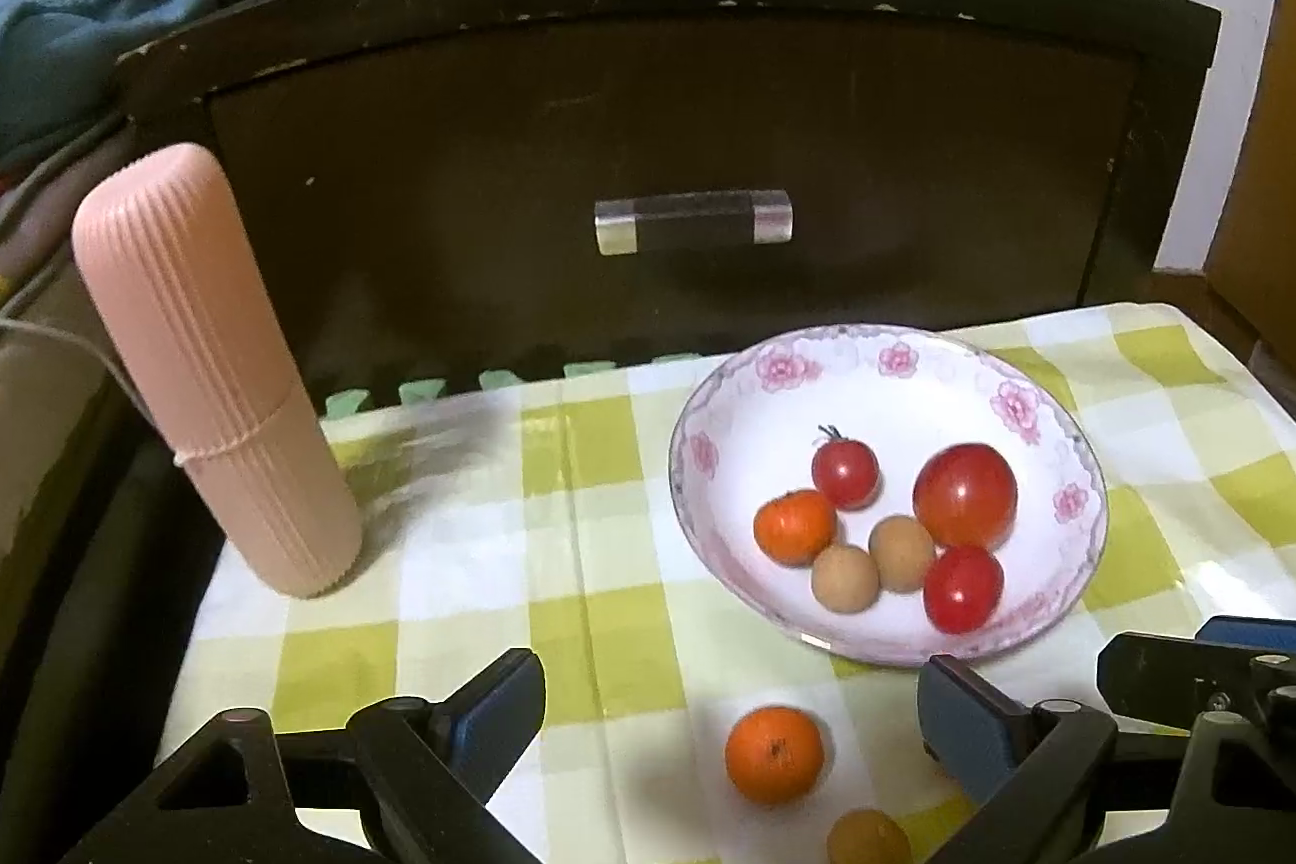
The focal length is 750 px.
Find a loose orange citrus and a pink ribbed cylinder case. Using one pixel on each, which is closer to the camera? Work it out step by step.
Loose orange citrus: pixel (773, 756), depth ≈ 23.0 cm
Pink ribbed cylinder case: pixel (218, 377), depth ≈ 20.3 cm
Comparison: 20.3 < 23.0
Closer to the camera: pink ribbed cylinder case
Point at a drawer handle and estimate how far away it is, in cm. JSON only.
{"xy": [694, 220], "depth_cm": 32.6}
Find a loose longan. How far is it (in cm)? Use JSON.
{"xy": [870, 840], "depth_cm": 21.6}
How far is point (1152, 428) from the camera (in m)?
0.356
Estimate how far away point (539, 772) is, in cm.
24.7
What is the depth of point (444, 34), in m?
0.257
